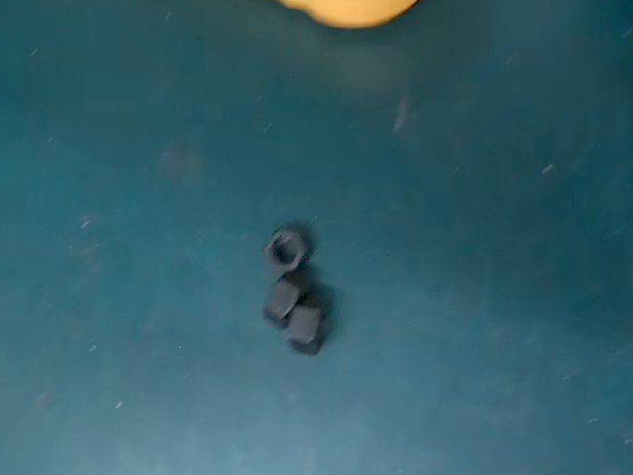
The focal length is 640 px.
Q1. Please report the distance between the lens and pixel [533, 388].
A1. approx. 10 inches

Q2. How far is pixel [188, 284] from where the picture was taken?
A2. approx. 12 inches

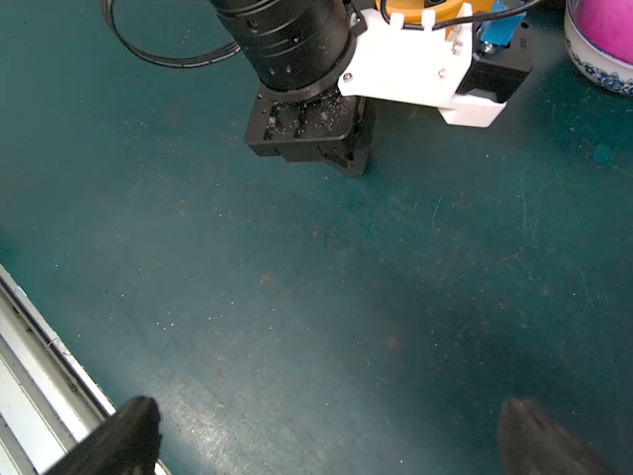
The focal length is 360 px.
Q3. Please report the distance between the lens and pixel [231, 214].
A3. approx. 12 inches

Q4. How far is pixel [629, 397] from where the picture was taken?
A4. approx. 8 inches

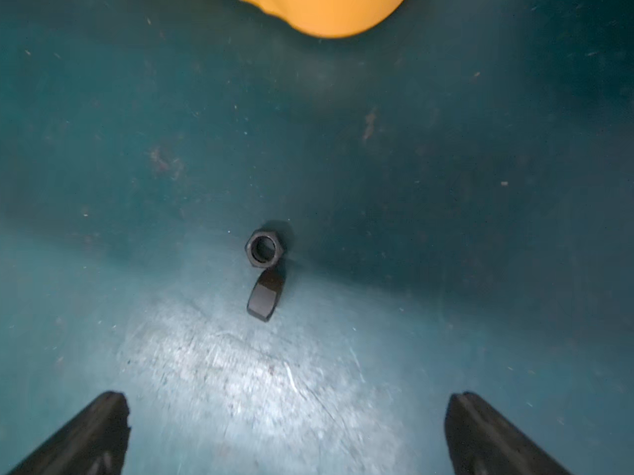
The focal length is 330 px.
Q5. Please report the distance between the lens and pixel [384, 205].
A5. approx. 7 inches

Q6. How far is pixel [413, 400] from where the picture was taken?
A6. approx. 7 inches

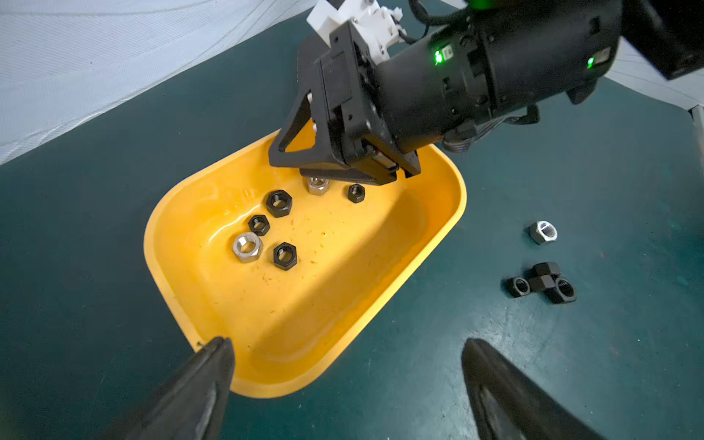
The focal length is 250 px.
Q7. Please report the distance between the lens and pixel [184, 147].
A7. approx. 11 inches

Q8. How far is pixel [635, 379] from where the picture was taken?
A8. approx. 9 inches

